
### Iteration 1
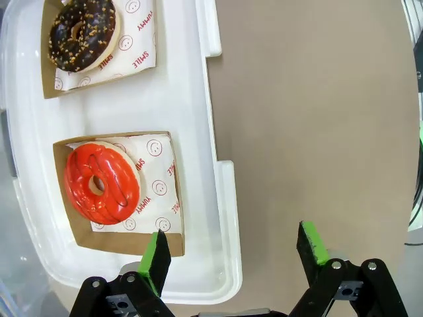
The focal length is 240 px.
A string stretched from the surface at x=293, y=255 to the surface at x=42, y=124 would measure 13.1 inches.
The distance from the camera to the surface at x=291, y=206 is 10.1 inches.
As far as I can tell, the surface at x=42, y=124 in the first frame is 8.6 inches from the camera.

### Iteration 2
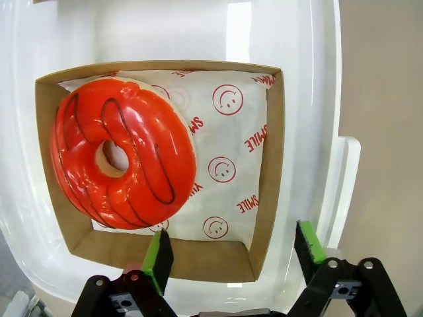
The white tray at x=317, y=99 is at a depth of 5.5 inches.
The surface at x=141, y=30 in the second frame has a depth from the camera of 4.8 inches.
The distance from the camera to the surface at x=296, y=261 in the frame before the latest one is 10.7 inches.
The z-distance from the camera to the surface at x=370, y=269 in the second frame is 3.3 inches.
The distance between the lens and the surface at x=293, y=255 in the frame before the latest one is 10.6 inches.
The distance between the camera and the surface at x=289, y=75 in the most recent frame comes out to 5.3 inches.
